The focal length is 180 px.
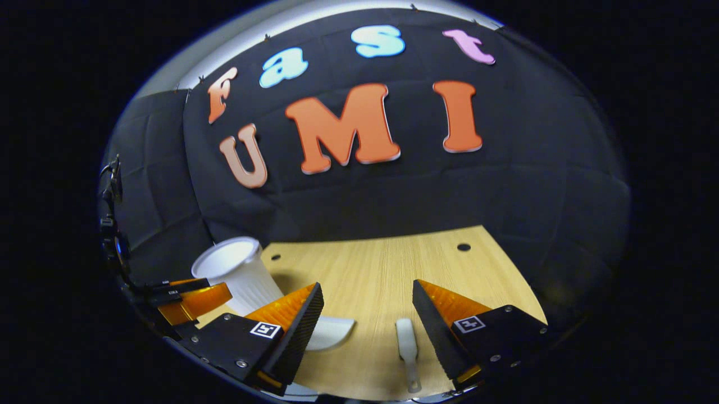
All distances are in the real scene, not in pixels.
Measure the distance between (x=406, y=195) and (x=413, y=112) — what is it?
24.2cm

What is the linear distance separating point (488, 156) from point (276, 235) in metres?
0.742

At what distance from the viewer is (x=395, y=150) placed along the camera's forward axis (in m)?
0.398

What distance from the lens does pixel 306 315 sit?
3.38 inches

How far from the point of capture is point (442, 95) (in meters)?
0.307

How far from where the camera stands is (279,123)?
391 millimetres

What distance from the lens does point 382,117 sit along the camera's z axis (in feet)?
1.173

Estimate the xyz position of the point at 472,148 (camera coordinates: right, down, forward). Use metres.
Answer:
(0.280, -0.163, 0.365)

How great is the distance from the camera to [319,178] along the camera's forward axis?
1.530ft

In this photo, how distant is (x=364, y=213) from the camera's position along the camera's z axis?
513 millimetres

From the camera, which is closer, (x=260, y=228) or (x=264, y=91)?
(x=264, y=91)

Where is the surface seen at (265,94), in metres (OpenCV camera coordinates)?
(-0.256, -0.342, 0.343)

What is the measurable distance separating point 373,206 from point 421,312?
0.406m

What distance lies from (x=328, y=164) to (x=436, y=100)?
0.320 m

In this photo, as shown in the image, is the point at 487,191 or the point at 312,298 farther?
the point at 487,191

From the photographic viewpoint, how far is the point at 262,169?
18.39 inches

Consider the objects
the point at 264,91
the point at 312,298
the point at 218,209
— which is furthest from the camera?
the point at 218,209
